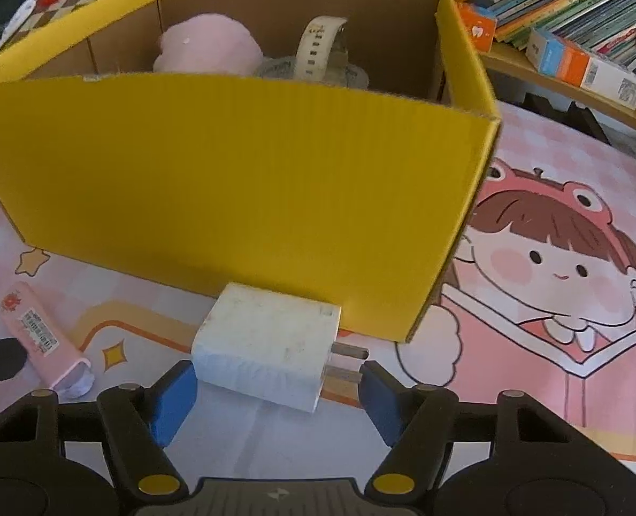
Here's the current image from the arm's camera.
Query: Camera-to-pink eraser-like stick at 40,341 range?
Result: around 15.0 cm
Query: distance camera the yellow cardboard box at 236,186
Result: around 13.1 cm
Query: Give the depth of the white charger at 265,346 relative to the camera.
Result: around 13.9 cm
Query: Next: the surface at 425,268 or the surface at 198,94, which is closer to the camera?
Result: the surface at 198,94
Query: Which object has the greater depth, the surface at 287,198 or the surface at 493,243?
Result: the surface at 493,243
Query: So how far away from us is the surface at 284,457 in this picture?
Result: around 14.6 cm
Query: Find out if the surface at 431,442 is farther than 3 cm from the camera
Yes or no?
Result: yes
